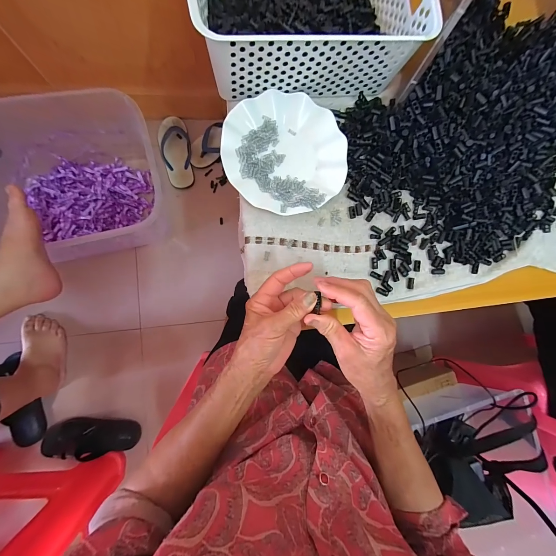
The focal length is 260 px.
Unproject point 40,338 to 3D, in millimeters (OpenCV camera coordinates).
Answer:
(-648, 165, 718)

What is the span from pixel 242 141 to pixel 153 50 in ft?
1.755

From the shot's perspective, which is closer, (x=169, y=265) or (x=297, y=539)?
(x=297, y=539)

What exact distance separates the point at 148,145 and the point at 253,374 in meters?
0.606

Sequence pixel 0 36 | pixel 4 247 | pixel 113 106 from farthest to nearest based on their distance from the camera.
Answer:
pixel 113 106 → pixel 0 36 → pixel 4 247

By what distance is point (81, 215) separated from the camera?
0.754 m

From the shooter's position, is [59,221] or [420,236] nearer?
[420,236]

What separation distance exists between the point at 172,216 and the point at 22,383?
573 mm

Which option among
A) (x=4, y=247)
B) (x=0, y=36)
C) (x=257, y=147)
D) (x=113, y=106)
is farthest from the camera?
(x=113, y=106)

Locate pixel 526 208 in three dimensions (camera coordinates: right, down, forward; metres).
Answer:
(0.419, -0.118, 0.444)

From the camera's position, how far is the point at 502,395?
22.93 inches

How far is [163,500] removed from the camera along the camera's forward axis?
281 mm

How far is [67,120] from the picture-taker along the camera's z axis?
75.9 cm

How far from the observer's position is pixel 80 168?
0.787 meters

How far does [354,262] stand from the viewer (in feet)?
1.344

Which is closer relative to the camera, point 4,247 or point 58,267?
point 4,247

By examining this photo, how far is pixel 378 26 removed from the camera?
425 millimetres

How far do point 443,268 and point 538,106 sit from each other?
25.7 centimetres

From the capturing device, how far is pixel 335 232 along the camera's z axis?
0.410 meters

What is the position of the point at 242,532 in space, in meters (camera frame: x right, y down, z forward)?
(-0.029, 0.211, 0.218)

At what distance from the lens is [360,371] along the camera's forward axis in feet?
0.920

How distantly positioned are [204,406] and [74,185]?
2.667 feet

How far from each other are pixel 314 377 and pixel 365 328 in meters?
0.195
